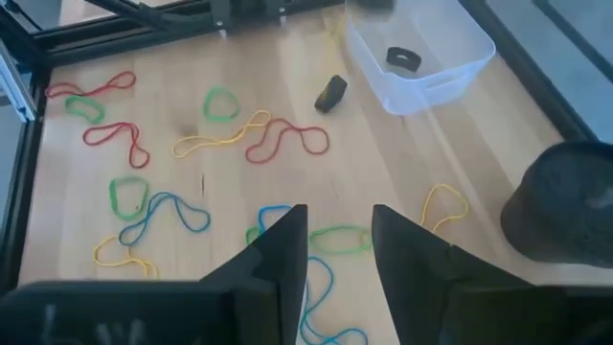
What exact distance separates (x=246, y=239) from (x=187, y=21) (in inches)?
15.17

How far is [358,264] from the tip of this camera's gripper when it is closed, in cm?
26.9

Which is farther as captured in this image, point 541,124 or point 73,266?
point 541,124

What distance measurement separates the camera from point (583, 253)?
0.27 m

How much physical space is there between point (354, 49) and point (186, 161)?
306 millimetres

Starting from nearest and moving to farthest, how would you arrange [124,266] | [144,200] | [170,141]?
1. [124,266]
2. [144,200]
3. [170,141]

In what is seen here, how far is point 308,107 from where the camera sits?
0.46 meters

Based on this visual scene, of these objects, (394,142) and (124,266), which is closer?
(124,266)

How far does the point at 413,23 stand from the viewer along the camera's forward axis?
524 mm

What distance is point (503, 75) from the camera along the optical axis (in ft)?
1.53

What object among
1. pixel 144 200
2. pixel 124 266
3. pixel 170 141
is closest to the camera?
pixel 124 266

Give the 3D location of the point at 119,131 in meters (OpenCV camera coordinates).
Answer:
(-0.273, -0.058, 0.456)

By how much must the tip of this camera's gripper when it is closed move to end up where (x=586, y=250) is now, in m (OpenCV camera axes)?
(0.234, 0.050, 0.158)

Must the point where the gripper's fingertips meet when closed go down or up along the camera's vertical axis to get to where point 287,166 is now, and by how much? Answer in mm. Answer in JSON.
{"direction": "up", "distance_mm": 25}

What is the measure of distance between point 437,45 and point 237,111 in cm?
33.6

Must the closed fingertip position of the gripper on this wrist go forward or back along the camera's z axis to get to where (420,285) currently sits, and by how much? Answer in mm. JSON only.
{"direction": "back", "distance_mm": 39}

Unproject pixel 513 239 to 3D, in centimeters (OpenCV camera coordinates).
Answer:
(23.5, 7.6, 34.6)

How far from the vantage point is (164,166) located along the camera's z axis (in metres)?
0.43

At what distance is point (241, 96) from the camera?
47.4 cm

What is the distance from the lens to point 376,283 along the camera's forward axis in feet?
1.14

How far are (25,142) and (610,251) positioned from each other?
2.329 feet

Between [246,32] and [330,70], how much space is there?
0.17 meters

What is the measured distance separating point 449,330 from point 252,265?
4.0 centimetres

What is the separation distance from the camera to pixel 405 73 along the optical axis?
476 millimetres

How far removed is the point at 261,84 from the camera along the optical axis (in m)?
0.48

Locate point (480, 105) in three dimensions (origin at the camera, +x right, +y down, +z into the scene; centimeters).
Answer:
(25.3, -9.4, 44.5)
